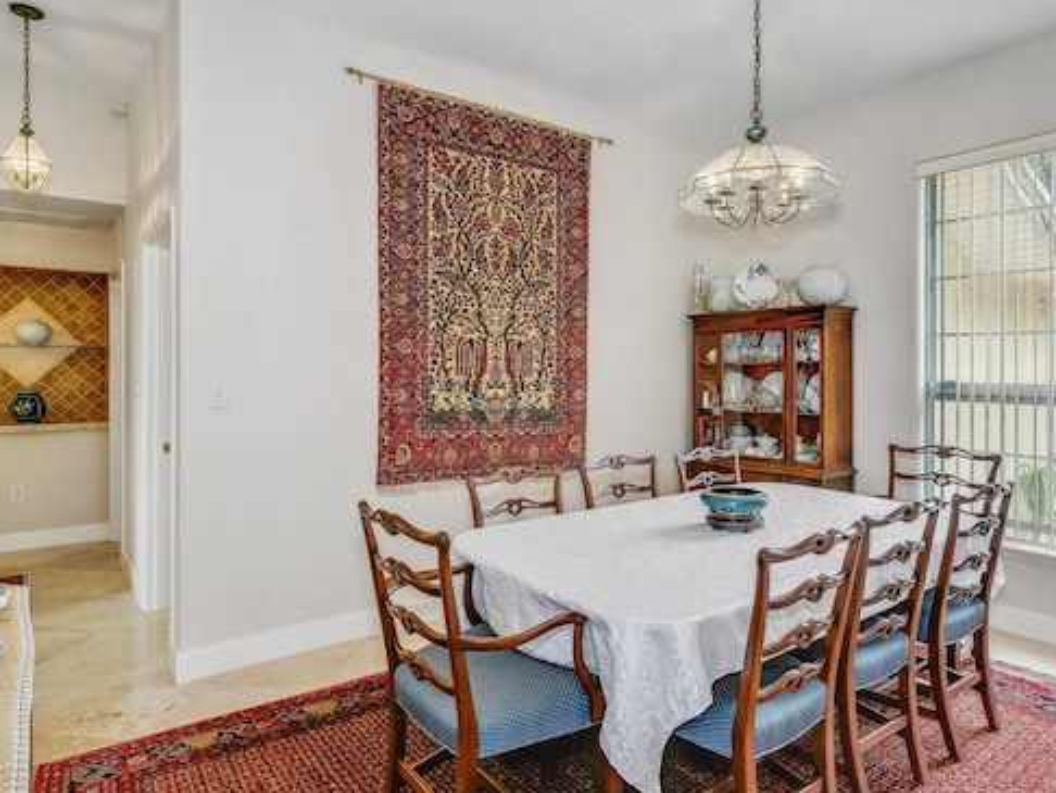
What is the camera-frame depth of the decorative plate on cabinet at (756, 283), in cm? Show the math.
Edges: (732, 286), (780, 286)
Actual size across the view: about 28.4 cm
Size in pixels = 780 - 732 = 48 px
Focal length: about 720 px
Distance = focal length * actual size / size in pixels = 720 * 28.4 / 48 = 426.0 cm
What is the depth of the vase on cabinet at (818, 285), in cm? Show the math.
Edges: (795, 285), (848, 285)
Actual size across the view: about 29.0 cm
Size in pixels = 848 - 795 = 53 px
Distance = focal length * actual size / size in pixels = 720 * 29.0 / 53 = 394.0 cm
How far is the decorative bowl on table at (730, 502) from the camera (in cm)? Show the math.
Edges: (700, 499), (768, 500)
Actual size across the view: about 22.1 cm
Size in pixels = sqrt((768 - 700)^2 + (500 - 499)^2) = 68 px
Distance = focal length * actual size / size in pixels = 720 * 22.1 / 68 = 234.0 cm
